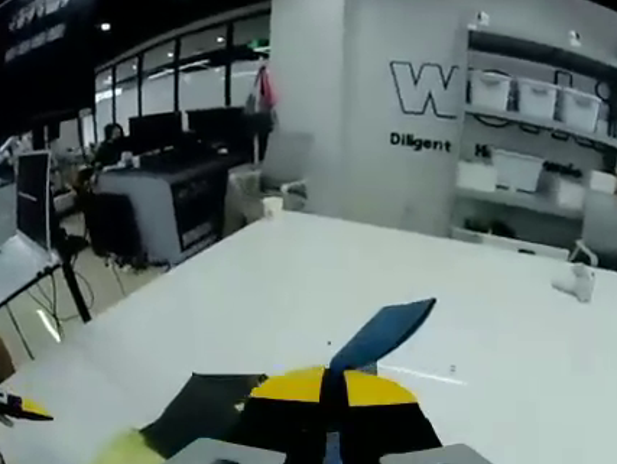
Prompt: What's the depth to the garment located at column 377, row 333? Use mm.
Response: 131

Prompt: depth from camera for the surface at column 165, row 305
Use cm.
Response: 61.8

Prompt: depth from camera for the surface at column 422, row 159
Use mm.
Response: 2428

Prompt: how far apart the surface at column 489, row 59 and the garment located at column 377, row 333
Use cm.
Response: 266.0

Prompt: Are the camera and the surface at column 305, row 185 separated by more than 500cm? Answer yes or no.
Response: No.

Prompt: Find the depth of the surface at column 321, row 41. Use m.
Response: 2.188

